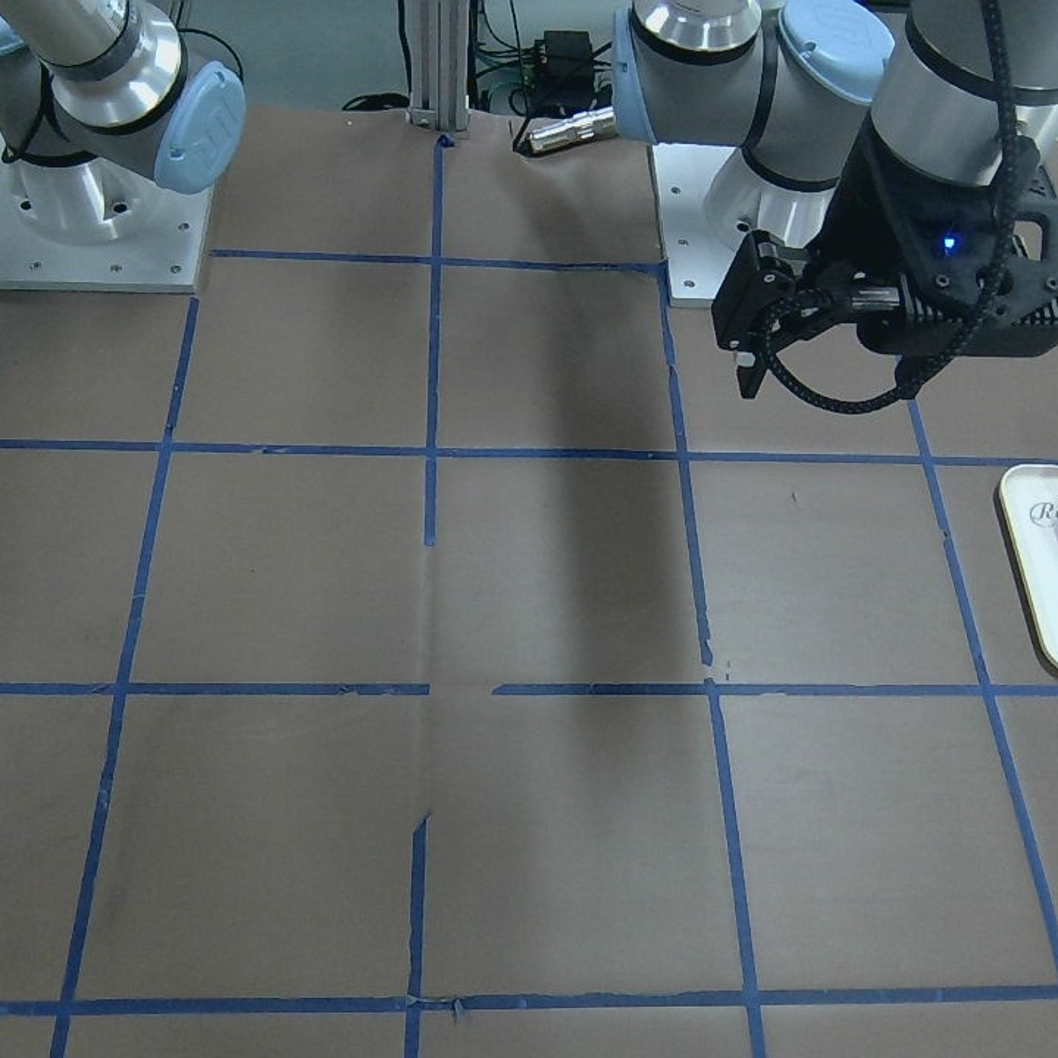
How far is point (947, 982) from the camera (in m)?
0.757
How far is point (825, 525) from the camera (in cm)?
95.1
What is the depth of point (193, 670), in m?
0.852
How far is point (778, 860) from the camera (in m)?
0.797
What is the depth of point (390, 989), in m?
0.739
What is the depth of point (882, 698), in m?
0.867
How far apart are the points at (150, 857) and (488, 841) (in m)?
0.256
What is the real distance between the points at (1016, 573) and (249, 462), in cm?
71.3
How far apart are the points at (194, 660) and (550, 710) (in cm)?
30.1
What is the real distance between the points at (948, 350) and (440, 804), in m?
0.540
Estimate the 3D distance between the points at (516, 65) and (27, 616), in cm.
181.3
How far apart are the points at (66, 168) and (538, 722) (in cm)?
70.4
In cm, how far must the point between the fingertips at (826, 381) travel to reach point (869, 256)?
12.5
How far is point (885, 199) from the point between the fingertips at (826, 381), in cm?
15.7
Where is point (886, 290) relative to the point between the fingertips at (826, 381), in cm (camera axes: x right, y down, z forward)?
-2.8, -1.1, -16.9
